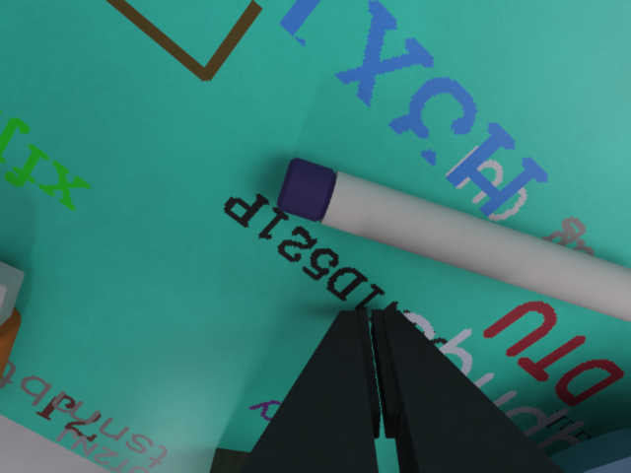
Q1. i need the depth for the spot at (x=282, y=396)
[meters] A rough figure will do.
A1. 0.13 m

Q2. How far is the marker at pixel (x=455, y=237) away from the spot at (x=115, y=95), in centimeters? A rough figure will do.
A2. 7 cm

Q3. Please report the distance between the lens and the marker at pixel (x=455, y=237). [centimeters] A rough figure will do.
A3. 9 cm

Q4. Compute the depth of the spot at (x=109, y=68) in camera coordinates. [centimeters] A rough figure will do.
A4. 9 cm

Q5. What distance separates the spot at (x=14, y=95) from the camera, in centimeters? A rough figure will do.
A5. 9 cm

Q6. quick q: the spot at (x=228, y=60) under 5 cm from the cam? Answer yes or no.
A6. no

